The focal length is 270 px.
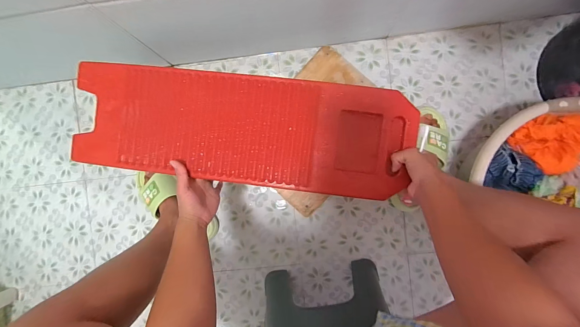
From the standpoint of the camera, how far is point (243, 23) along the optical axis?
0.76 metres

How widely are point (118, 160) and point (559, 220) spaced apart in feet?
2.30

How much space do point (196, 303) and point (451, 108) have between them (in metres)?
0.77

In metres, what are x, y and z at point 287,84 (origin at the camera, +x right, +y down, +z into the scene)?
(-0.004, -0.139, 0.467)

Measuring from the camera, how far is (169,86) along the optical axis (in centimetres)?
48.7

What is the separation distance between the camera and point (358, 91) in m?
0.47

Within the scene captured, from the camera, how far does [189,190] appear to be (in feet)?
1.56

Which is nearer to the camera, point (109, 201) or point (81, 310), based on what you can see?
point (81, 310)

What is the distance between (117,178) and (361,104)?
28.22 inches

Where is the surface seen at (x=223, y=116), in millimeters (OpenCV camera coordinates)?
(-120, -85, 477)

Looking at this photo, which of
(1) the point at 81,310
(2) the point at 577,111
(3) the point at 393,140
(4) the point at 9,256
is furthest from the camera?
(4) the point at 9,256

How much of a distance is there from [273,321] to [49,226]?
2.390 feet

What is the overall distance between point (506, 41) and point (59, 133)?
4.285ft

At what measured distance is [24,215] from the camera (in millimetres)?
796

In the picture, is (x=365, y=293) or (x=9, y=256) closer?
(x=365, y=293)

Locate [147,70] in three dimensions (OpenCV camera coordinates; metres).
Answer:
(-0.266, -0.174, 0.494)

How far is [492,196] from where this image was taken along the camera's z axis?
1.451 feet

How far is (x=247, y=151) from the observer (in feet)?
1.56

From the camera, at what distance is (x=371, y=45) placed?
0.72m

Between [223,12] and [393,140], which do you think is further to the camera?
[223,12]

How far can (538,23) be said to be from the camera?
0.72 m

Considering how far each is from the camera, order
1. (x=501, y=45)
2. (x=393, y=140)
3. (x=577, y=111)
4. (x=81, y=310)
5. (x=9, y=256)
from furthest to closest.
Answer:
(x=9, y=256) > (x=501, y=45) > (x=577, y=111) > (x=393, y=140) > (x=81, y=310)

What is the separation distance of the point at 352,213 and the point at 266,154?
1.254 feet
